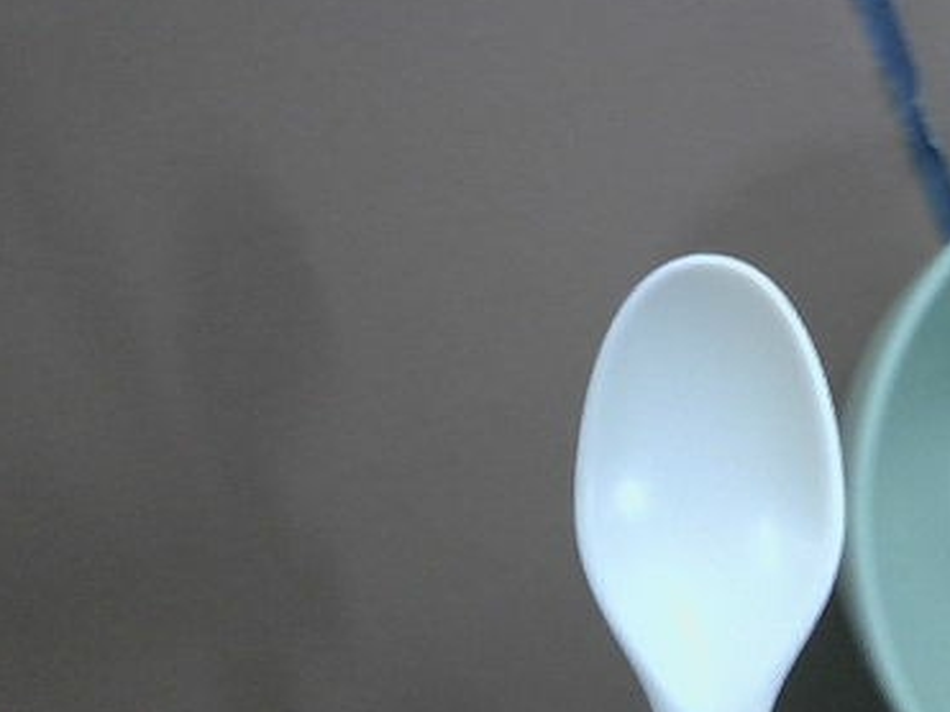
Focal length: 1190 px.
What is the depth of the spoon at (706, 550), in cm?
15.4
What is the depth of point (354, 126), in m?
0.258
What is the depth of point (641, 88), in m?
0.271
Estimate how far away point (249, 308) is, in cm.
25.0
